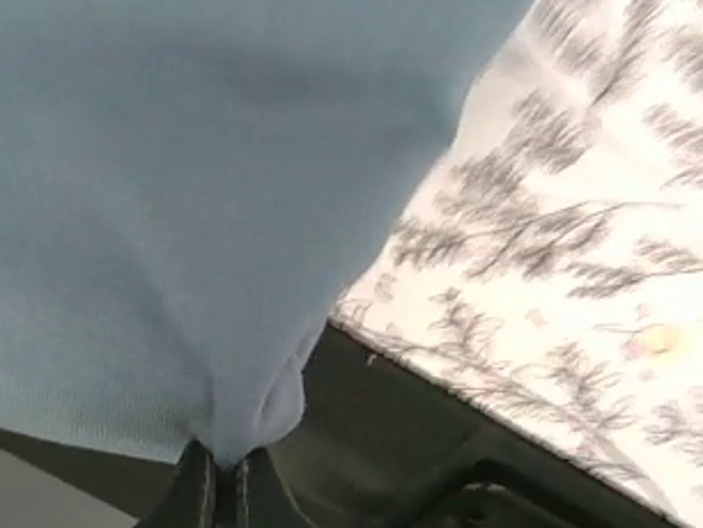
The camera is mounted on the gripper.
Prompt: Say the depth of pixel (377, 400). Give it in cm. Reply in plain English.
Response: Around 25.1 centimetres.

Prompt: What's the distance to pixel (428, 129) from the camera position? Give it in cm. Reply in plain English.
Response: Its depth is about 19.7 centimetres.

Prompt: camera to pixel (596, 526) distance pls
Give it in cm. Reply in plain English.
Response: I'd estimate 26.7 centimetres.

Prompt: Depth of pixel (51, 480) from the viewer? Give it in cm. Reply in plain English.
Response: 29.8 centimetres.

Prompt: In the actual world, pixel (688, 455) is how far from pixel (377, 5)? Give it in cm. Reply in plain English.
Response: Just about 14.7 centimetres.

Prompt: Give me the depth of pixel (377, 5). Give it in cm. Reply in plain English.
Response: Pixel (377, 5) sits about 17.9 centimetres away.

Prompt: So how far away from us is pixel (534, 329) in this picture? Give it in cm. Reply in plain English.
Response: 22.8 centimetres from the camera.

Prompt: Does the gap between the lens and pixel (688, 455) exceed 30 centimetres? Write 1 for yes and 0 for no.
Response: 0

